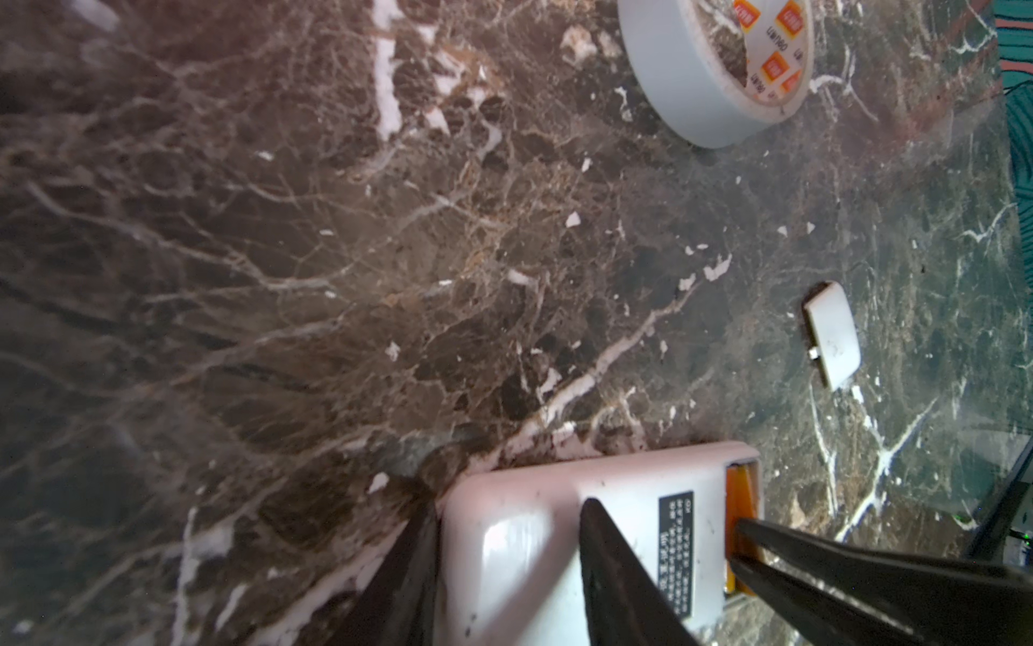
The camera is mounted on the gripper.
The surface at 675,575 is 0.018 m above the table.
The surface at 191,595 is 0.000 m above the table.
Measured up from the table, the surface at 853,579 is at 0.051 m.
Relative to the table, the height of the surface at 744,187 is 0.000 m.
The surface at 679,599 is 0.018 m above the table.
